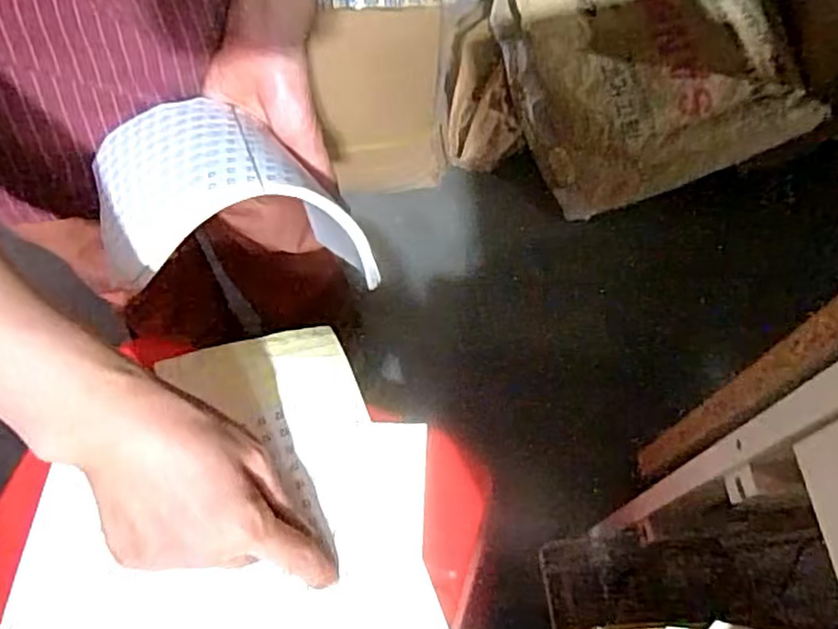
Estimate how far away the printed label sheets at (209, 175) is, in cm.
44.8
